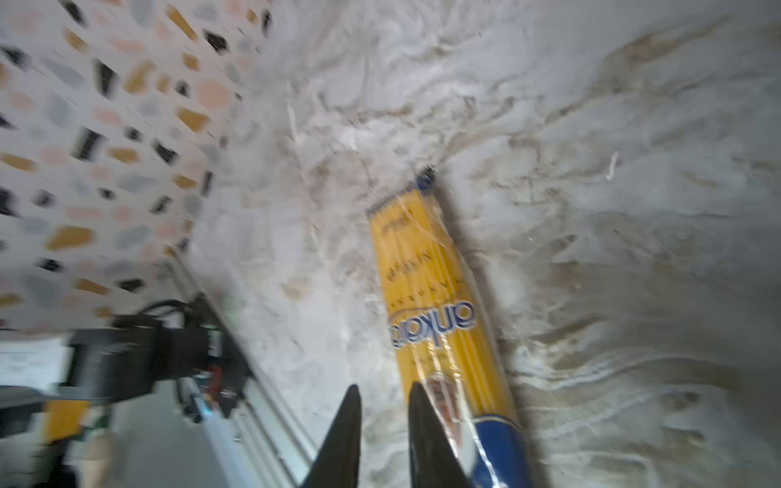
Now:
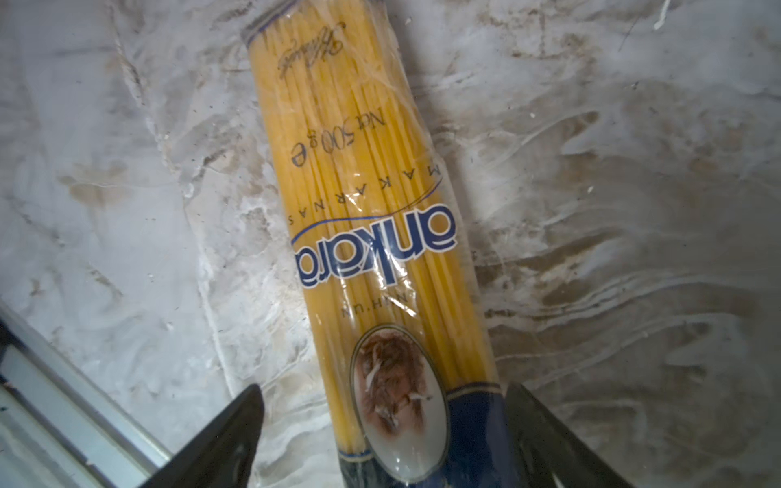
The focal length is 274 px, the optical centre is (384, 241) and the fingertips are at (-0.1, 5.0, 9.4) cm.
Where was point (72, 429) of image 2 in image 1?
[274, 432]
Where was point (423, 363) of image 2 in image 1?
[458, 398]
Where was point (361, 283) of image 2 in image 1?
[422, 346]
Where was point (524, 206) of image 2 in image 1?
[532, 298]
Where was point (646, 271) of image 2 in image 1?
[632, 347]
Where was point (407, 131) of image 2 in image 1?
[445, 260]
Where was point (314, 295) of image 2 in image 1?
[399, 353]
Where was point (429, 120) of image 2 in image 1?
[466, 245]
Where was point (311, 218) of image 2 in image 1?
[397, 308]
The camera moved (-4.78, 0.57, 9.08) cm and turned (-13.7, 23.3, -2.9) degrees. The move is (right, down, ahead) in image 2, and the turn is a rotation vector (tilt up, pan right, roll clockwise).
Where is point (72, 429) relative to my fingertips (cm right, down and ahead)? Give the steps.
Same point in image 1: (274, 432)
Lens distortion: small
Without the rotation = (274, 432) rotated by (13.7, -23.3, 2.9) degrees = (130, 376)
Parallax in x = 130 - 72 = 58 px
Pixels from centre = 130 - 384 = -254 px
Depth = (focal length * move right - pixels from centre * move ahead) / parallax = (274 * (-4.78) - (-254) * 9.08) / 58 = (-1309.72 - (-2306.32)) / 58 = 996.6 / 58 = 17.2 cm
Right of the camera ≈ -19.6 cm
Down from the camera ≈ 11.0 cm
Offset = (right, down, depth) - fingertips = (-19.6, 11.0, 17.2) - (-0.1, 5.0, 9.4) = (-19.5, 6.0, 7.8) cm
If I closed now, would that point be between the fingertips? no
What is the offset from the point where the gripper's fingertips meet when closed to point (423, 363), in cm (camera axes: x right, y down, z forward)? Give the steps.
Same point in image 1: (458, 398)
Lens distortion: small
Without the rotation = (458, 398) rotated by (13.7, -23.3, 2.9) degrees = (337, 318)
Parallax in x = 337 - 423 = -86 px
Pixels from centre = 337 - 384 = -47 px
Depth = (focal length * move right - pixels from centre * move ahead) / parallax = (274 * (-4.78) - (-47) * 9.08) / (-86) = (-1309.72 - (-426.76)) / (-86) = -882.96 / (-86) = 10.3 cm
Right of the camera ≈ 1.5 cm
Down from the camera ≈ 4.3 cm
Offset = (right, down, depth) - fingertips = (1.5, 4.3, 10.3) - (-0.1, 5.0, 9.4) = (1.6, -0.7, 0.9) cm
If I closed now, would that point be between the fingertips? maybe
